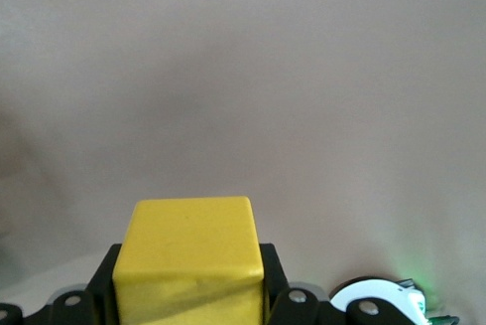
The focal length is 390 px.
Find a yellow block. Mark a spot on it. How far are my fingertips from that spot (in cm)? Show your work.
Where the fingertips would meet: pixel (193, 261), depth: about 16.4 cm
Yellow block: pixel (188, 268), depth: about 12.5 cm
Forward = object depth - fingertip depth = 12.5 - 16.4 = -3.9 cm
Right of the fingertips: about 0.1 cm
Down from the fingertips: about -1.2 cm
Total distance = sqrt(forward^2 + right^2 + down^2) = sqrt((-3.9)^2 + 0.1^2 + (-1.2)^2) = 4.1 cm
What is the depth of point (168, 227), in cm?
15.1
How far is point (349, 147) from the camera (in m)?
0.54
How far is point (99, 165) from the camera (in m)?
0.55
